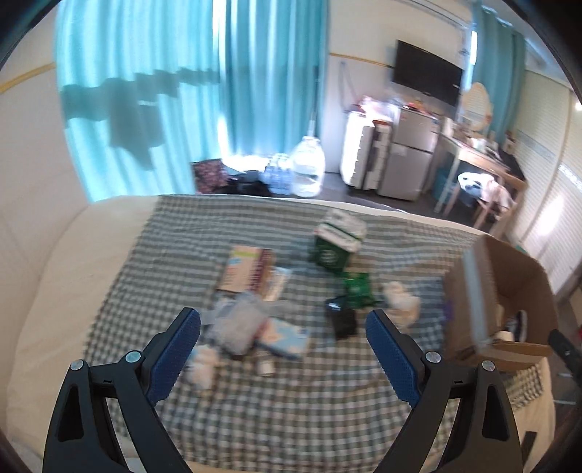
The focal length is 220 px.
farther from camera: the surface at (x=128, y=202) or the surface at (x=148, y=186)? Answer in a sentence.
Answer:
Comparing the surface at (x=128, y=202) with the surface at (x=148, y=186), the object at greater depth is the surface at (x=148, y=186).
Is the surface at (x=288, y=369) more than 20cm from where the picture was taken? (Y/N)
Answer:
Y.
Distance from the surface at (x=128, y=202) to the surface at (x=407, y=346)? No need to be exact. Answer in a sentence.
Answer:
Going straight from the surface at (x=407, y=346) to the surface at (x=128, y=202) covers 76cm.
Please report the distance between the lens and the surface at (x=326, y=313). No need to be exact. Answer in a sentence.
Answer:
The surface at (x=326, y=313) appears at a camera distance of 38cm.
